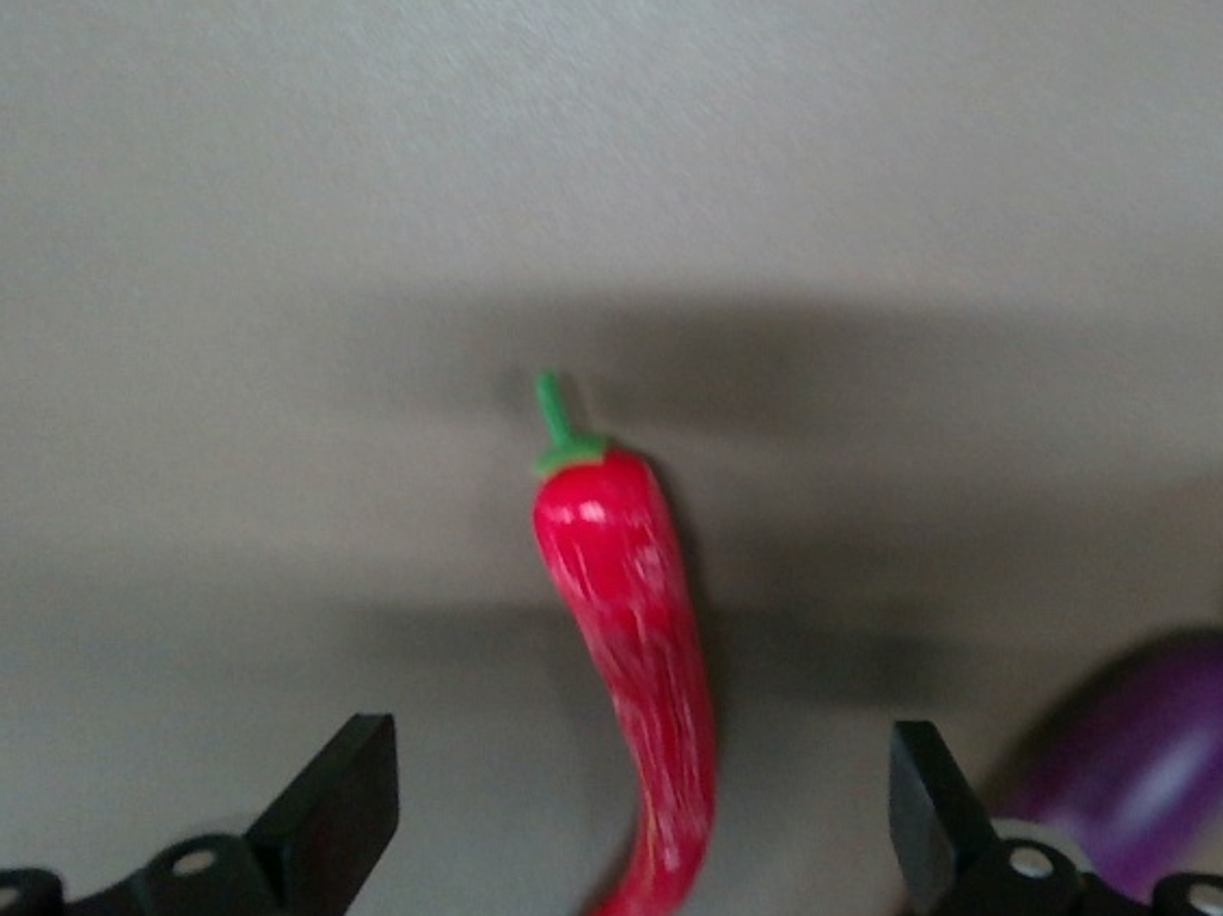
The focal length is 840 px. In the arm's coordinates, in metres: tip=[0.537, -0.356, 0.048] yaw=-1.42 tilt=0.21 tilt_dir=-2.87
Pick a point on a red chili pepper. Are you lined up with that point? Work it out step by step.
Red chili pepper: at (633, 646)
Spot straight below the gripper: (651, 643)
Error right in the picture ~ -0.004 m
Error up in the picture ~ -0.001 m
Picture right, in the arm's axes = (cos(yaw), sin(yaw)) = (cos(-1.42), sin(-1.42)) = (0.150, -0.989)
Picture up, in the arm's axes = (-sin(yaw), cos(yaw)) = (0.989, 0.150)
Move = error right * picture right + error up * picture up = -0.004 * (0.150, -0.989) + (-0.001) * (0.989, 0.150) = (-0.002, 0.004) m
New position = tip + move = (0.537, -0.356) + (-0.002, 0.004) = (0.535, -0.352) m
Length of the move = sqrt((-0.002)**2 + 0.004**2) = 0.004 m
Lined up (within 0.02 m)? 0.004 < 0.02, so yes
